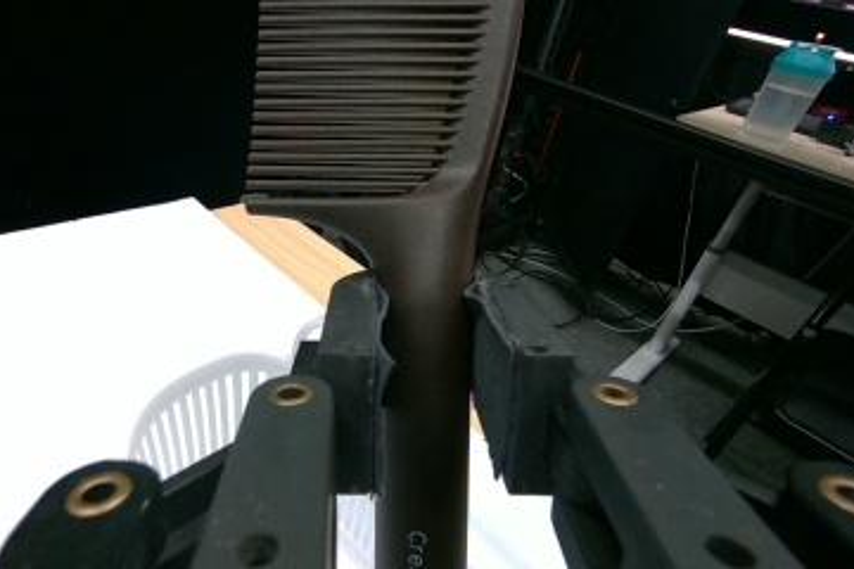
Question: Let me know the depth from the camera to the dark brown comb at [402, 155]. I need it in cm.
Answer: 8.6 cm

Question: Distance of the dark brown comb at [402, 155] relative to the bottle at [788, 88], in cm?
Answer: 112.2 cm

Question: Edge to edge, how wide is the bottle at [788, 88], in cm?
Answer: 9.1 cm

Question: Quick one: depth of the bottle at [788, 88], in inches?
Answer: 35.2 in

